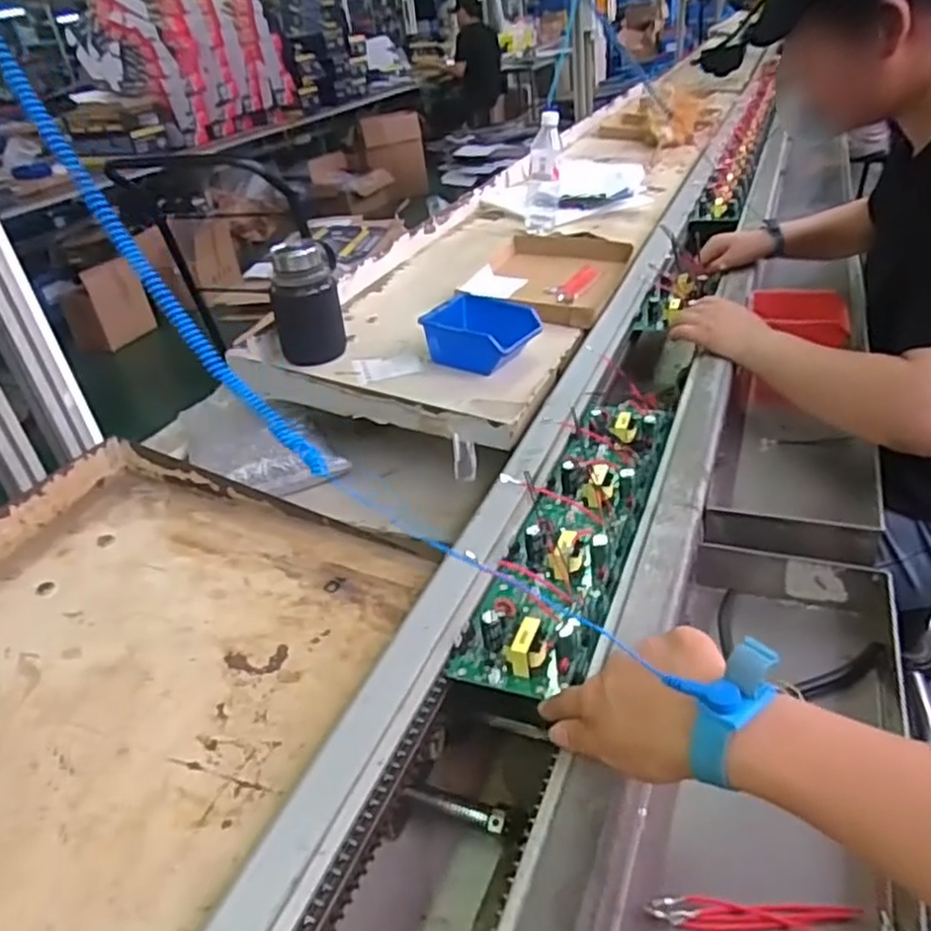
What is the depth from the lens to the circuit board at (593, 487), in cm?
71.3
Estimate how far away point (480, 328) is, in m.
0.938
